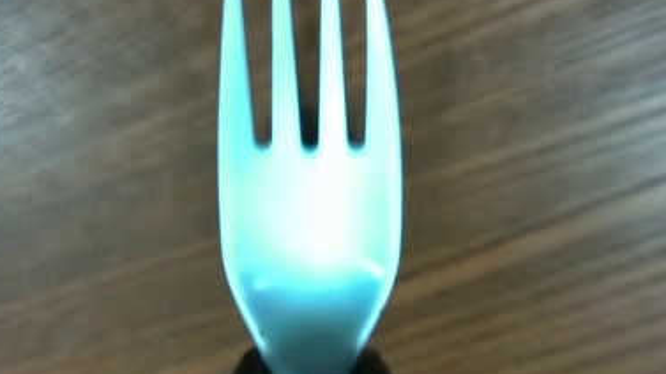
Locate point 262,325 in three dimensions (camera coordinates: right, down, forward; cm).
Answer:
(-1.0, 2.0, 8.5)

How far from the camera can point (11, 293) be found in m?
0.102

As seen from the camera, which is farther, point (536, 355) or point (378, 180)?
point (536, 355)

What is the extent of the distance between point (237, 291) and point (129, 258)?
0.024 metres

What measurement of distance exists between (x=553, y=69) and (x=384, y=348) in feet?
0.188

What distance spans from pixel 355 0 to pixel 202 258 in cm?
5.0

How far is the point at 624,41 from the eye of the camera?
81 mm

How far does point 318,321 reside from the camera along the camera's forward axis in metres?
0.084

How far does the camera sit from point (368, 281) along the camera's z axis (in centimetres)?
8.6

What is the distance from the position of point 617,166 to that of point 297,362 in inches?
2.27

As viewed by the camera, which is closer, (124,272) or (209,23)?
(209,23)

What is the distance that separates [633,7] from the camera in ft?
0.259

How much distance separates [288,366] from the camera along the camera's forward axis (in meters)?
0.084

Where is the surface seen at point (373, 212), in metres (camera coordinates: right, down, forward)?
(0.006, 0.004, 0.085)

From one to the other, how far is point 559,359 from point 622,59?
0.057 metres

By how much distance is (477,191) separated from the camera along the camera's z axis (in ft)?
0.302

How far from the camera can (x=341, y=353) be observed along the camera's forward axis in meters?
0.085

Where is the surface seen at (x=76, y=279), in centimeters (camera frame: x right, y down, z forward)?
(-4.5, 1.6, 10.1)

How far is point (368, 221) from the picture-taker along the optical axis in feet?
0.279

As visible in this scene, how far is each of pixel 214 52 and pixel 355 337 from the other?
0.153 feet
